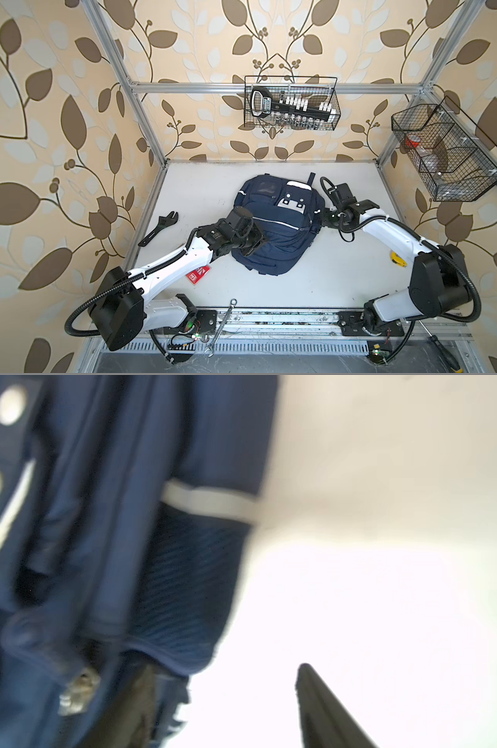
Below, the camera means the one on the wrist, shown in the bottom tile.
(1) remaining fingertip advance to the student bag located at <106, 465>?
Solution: 5.2 centimetres or so.
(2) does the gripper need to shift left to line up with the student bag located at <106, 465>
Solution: yes
